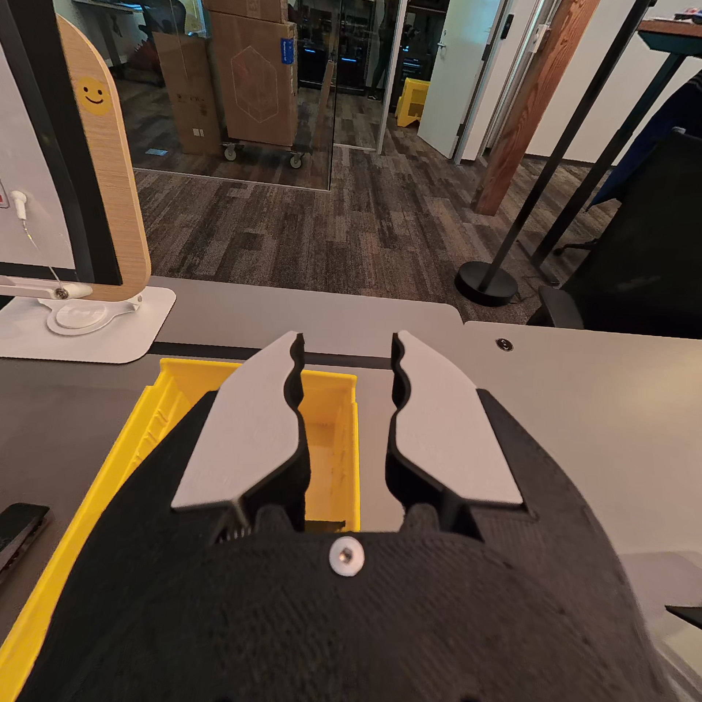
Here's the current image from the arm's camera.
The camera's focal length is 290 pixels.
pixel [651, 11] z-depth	308.4 cm.
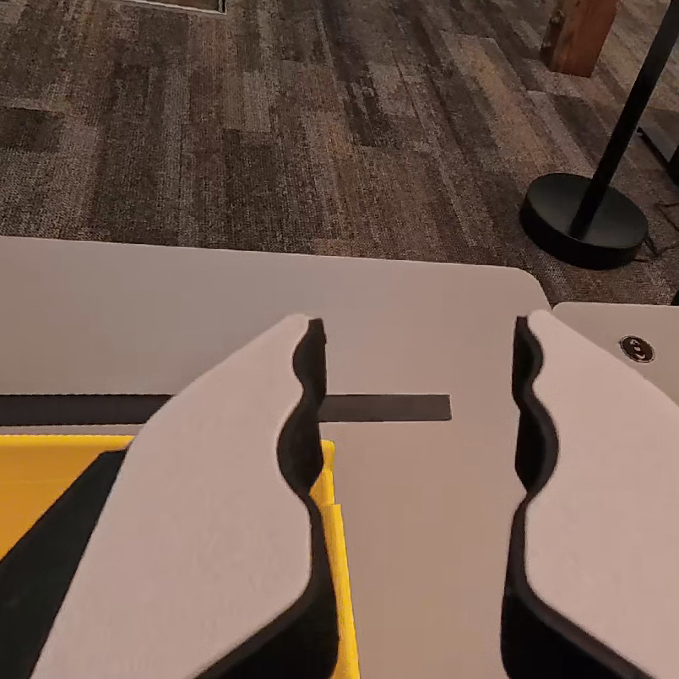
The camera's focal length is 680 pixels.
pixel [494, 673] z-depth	36.3 cm.
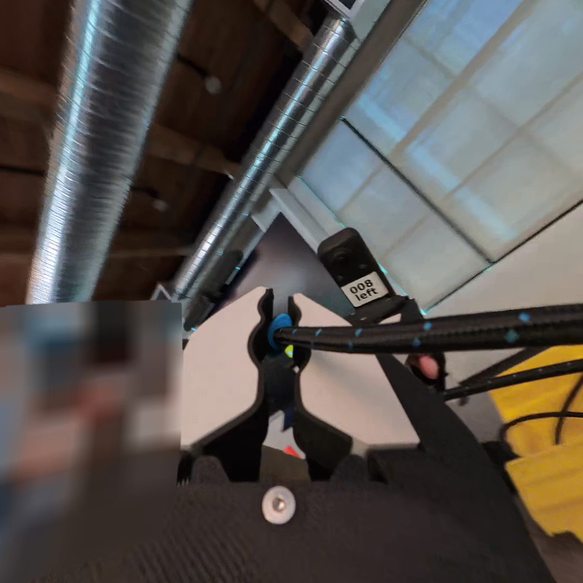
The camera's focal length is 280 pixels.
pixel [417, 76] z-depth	267.1 cm.
